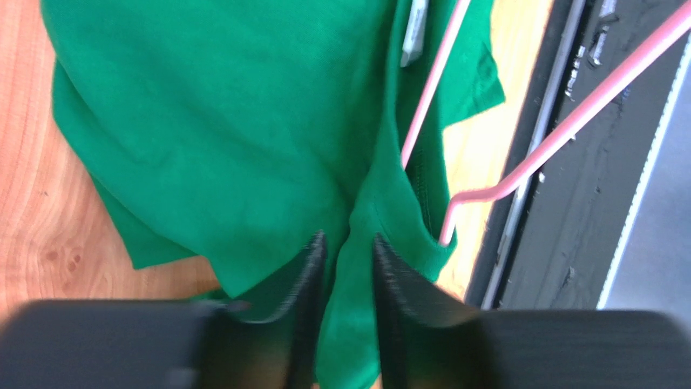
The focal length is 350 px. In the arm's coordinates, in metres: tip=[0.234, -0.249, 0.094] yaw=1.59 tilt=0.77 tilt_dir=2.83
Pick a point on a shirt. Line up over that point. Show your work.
Shirt: at (228, 122)
Where the gripper would land: (321, 217)
Error right in the image ≈ -0.049 m
Error up in the image ≈ 0.052 m
Image right, in the arm's axes = (cos(yaw), sin(yaw)) = (cos(1.59), sin(1.59)) = (-0.019, 1.000)
Image up, in the arm's axes = (-sin(yaw), cos(yaw)) = (-1.000, -0.019)
Move = error right × image right + error up × image up = -0.049 × (-0.019, 1.000) + 0.052 × (-1.000, -0.019) = (-0.051, -0.050) m
Goal = tip + move = (0.234, -0.249) + (-0.051, -0.050) = (0.183, -0.299) m
Length of the move = √((-0.051)² + (-0.050)²) = 0.071 m
Lined up already (within 0.02 m)? 0.071 ≥ 0.02, so no
